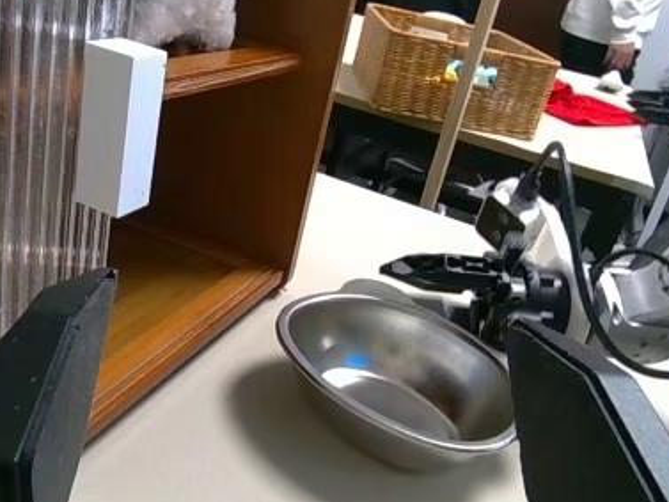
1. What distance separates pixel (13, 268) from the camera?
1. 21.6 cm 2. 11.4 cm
1.
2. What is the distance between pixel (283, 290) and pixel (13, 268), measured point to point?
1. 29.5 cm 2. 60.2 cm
1.
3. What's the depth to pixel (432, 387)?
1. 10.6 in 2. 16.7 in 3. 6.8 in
2.
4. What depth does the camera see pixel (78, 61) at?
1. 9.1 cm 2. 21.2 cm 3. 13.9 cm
2.
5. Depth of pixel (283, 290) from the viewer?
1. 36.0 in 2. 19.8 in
2.
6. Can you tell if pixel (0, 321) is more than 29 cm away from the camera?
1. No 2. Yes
1.
